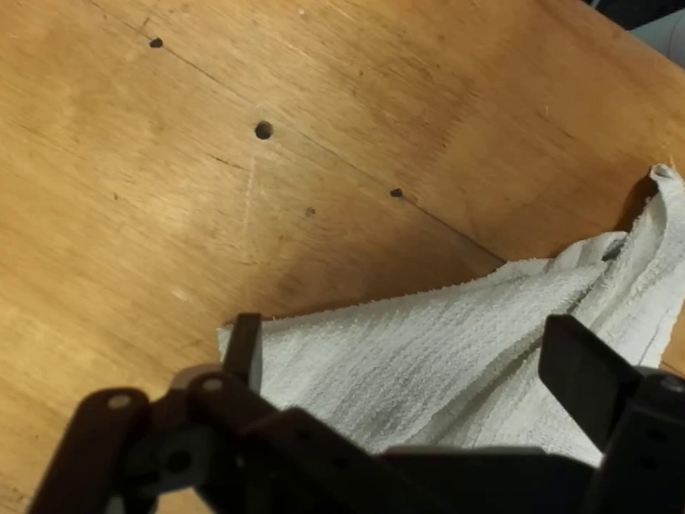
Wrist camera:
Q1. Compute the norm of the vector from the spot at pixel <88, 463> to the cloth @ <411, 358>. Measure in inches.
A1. 7.4 in

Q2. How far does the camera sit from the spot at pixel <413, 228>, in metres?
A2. 0.286 m

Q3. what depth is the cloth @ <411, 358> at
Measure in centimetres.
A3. 25.8 cm

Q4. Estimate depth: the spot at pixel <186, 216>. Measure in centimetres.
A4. 26.8 cm

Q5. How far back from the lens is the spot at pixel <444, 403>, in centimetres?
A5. 26.3 cm

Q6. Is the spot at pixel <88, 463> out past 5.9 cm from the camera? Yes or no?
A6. Yes

